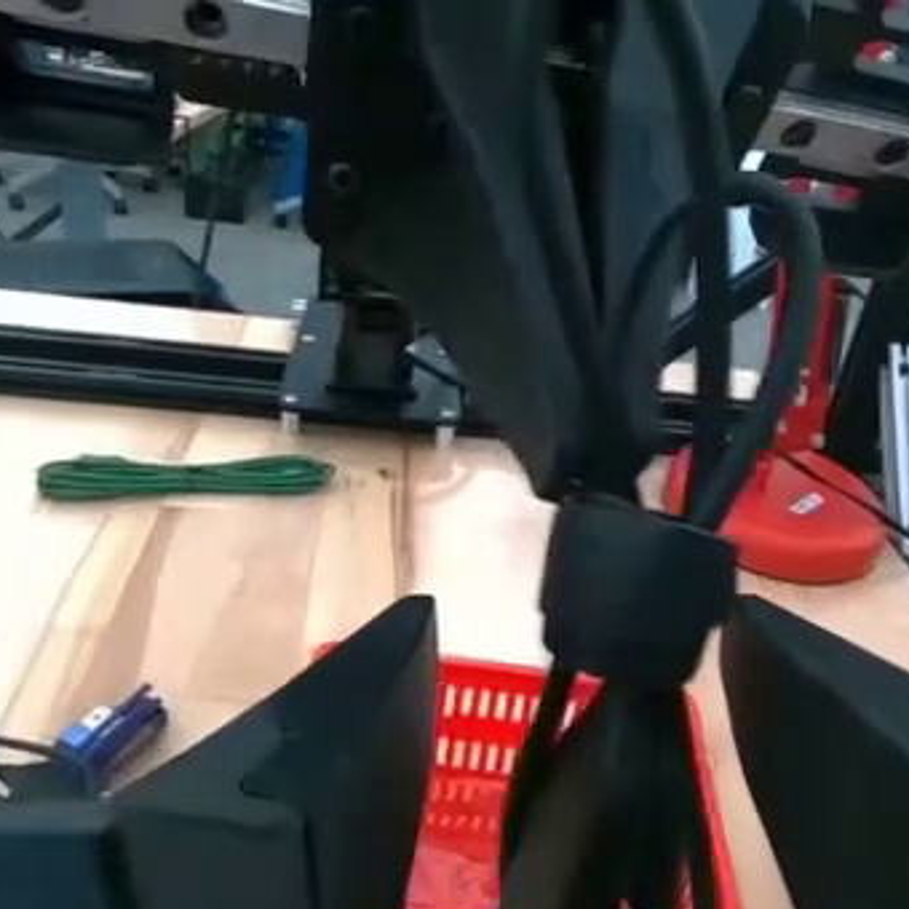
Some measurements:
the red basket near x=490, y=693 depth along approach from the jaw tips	206 millimeters
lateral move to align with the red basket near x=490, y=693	left 18 millimeters
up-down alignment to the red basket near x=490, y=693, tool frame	down 142 millimeters
